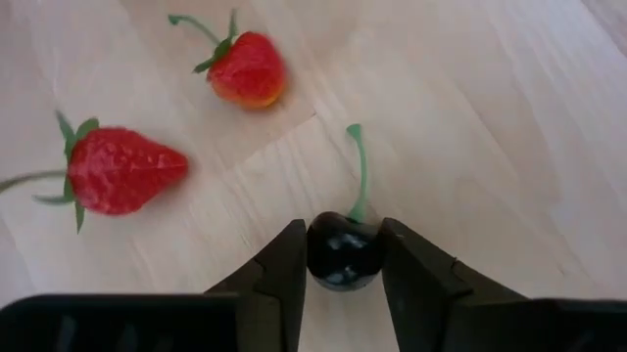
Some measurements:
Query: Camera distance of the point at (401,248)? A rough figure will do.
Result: 0.08 m.
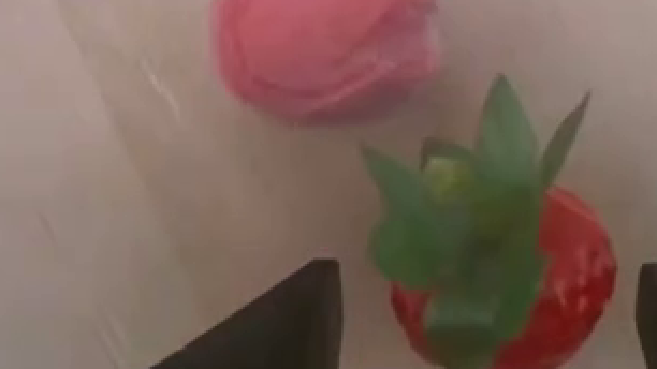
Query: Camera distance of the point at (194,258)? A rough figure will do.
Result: 0.12 m.
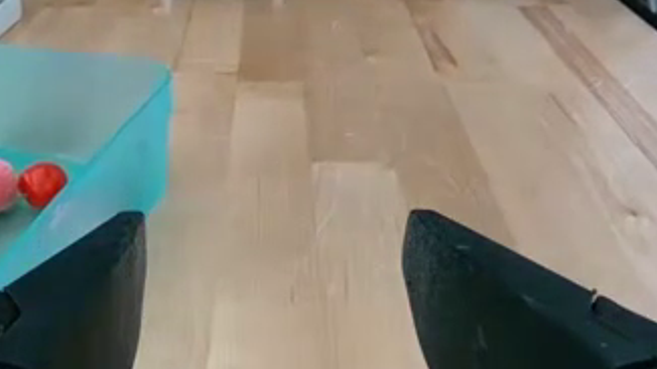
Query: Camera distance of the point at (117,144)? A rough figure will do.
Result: 0.27 m.
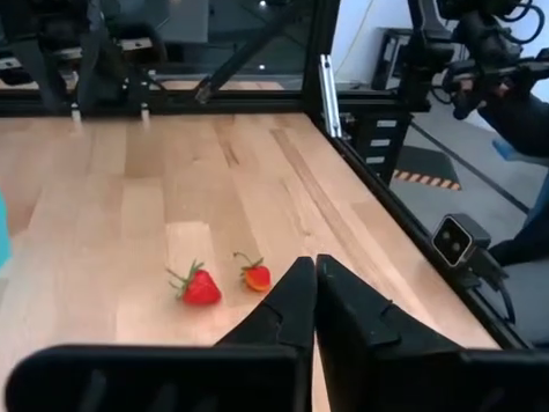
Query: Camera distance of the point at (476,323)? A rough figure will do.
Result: 0.36 m.
